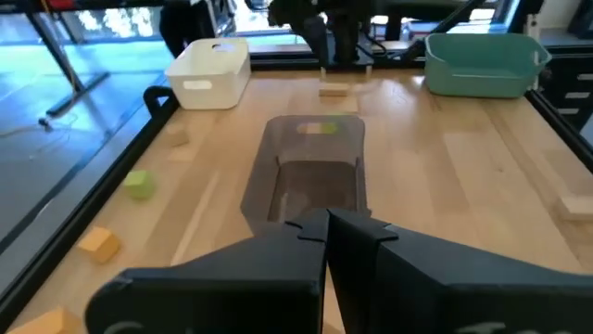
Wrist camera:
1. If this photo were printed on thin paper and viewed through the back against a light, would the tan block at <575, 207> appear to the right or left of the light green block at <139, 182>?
left
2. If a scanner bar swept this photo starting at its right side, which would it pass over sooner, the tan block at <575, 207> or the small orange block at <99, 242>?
the tan block
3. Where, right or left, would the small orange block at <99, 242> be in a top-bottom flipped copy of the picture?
left
